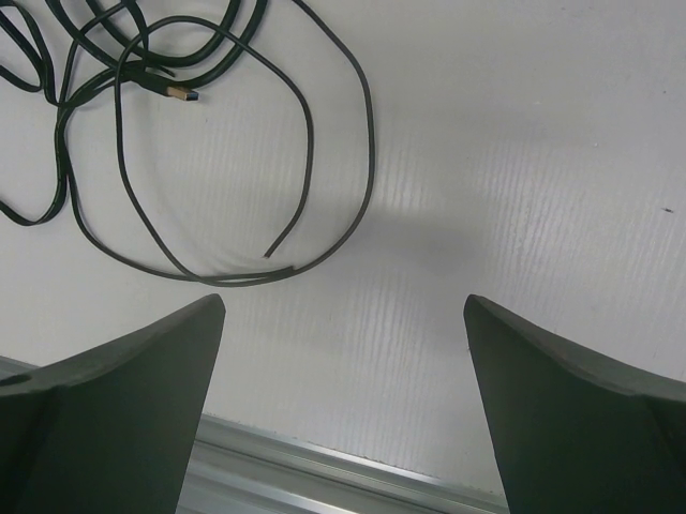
Question: distance camera the spot at column 600, row 122
A. 0.103 metres
B. 0.409 metres
C. 0.205 metres
Answer: C

Question: The spot at column 651, row 304 is how far from the spot at column 628, row 227?
A. 0.027 metres
B. 0.011 metres
C. 0.042 metres
D. 0.018 metres
Answer: C

Question: Say the depth of the spot at column 628, row 227.
A. 0.211 metres
B. 0.079 metres
C. 0.129 metres
Answer: A

